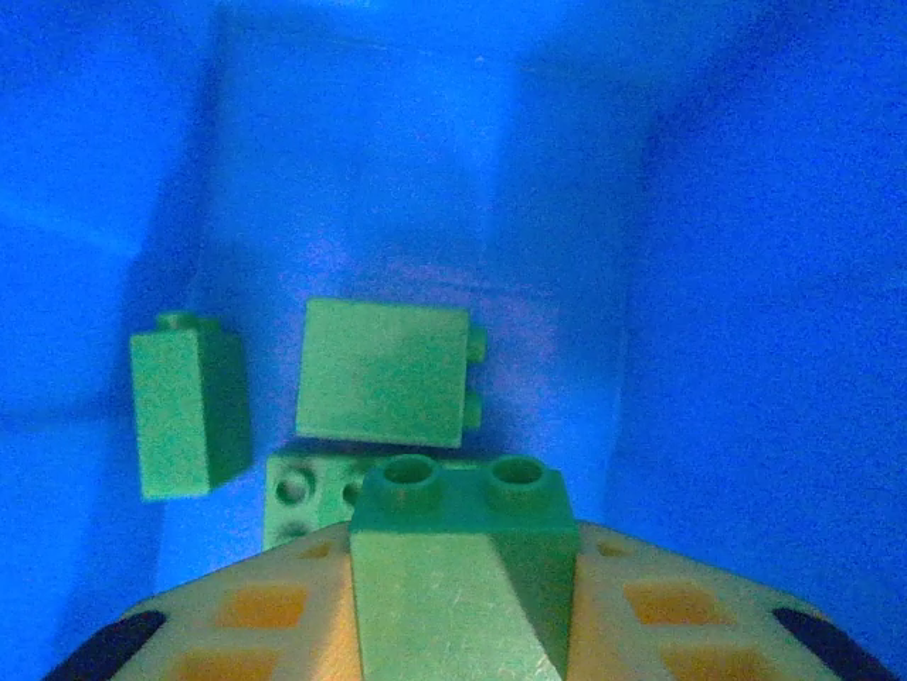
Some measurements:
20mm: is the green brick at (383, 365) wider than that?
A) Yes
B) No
A
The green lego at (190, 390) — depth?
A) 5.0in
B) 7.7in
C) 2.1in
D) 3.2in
A
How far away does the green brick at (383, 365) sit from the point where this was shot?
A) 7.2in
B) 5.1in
B
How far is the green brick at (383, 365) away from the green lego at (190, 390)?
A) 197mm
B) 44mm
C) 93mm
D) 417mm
B
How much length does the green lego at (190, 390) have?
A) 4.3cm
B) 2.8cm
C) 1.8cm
A
